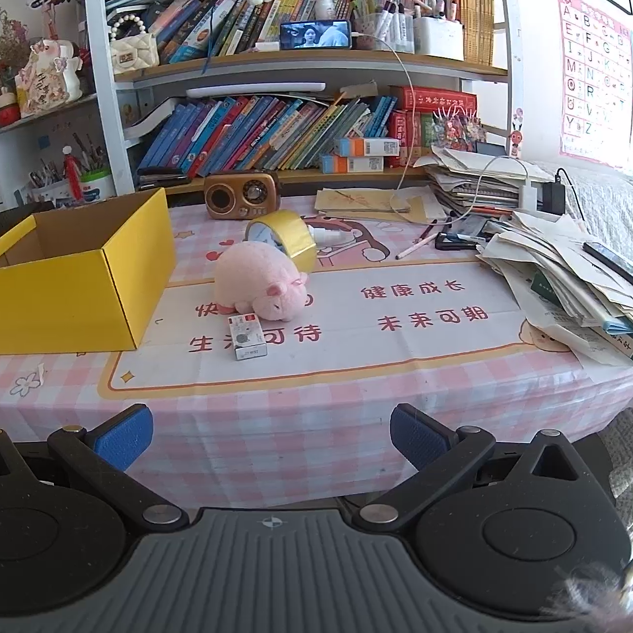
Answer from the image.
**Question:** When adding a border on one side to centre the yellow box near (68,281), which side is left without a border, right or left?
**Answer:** Right.

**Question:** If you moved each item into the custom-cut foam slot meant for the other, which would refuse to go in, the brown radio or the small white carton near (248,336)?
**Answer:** The brown radio.

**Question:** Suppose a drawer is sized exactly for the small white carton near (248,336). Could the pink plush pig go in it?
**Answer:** No.

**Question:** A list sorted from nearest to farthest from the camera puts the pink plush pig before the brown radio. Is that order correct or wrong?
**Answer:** Correct.

